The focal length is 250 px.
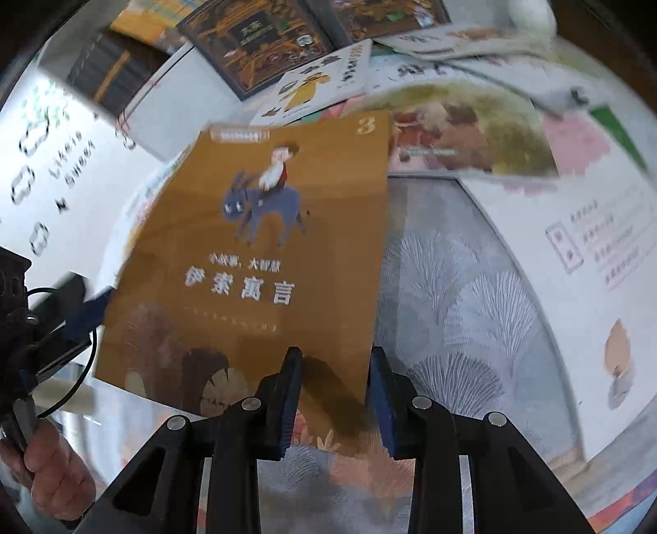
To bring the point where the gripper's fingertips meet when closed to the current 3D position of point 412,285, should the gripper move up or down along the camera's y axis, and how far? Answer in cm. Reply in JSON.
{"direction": "up", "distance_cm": 3.9}

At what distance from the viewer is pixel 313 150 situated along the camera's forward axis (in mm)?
166

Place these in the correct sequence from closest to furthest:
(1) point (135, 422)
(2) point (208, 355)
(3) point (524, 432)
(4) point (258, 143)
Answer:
(3) point (524, 432)
(2) point (208, 355)
(4) point (258, 143)
(1) point (135, 422)

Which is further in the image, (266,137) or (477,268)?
(266,137)

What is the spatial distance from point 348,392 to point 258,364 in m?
0.049

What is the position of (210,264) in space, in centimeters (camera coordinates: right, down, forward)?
(-7.5, -1.6, 14.3)

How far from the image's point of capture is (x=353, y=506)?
10.4 cm

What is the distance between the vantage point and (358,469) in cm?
11.2

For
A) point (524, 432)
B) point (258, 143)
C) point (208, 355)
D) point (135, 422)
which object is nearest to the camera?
point (524, 432)

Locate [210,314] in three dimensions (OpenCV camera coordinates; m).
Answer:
(-0.070, 0.014, 0.134)

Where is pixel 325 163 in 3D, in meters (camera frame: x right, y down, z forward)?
(-0.004, -0.088, 0.159)

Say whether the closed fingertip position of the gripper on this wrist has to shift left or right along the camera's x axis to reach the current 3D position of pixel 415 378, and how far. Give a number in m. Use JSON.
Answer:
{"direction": "right", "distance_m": 0.041}

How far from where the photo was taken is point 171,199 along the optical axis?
0.499 feet

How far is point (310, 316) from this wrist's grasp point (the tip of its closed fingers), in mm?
26

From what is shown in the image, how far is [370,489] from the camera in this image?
0.344ft

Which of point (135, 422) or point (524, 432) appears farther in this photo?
point (135, 422)

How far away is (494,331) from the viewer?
10.5cm

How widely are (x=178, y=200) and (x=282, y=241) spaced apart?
9.0cm

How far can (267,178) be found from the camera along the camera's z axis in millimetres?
165

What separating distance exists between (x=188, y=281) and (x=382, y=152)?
151 millimetres

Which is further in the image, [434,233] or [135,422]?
[135,422]

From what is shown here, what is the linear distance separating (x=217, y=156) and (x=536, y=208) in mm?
231

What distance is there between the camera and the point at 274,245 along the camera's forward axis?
147 millimetres

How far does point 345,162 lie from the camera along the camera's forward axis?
15.4cm

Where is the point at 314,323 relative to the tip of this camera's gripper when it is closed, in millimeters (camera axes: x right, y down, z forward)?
(-10, -19, 1)

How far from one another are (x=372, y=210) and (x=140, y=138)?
2.132 feet

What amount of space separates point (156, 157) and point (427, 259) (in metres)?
0.703
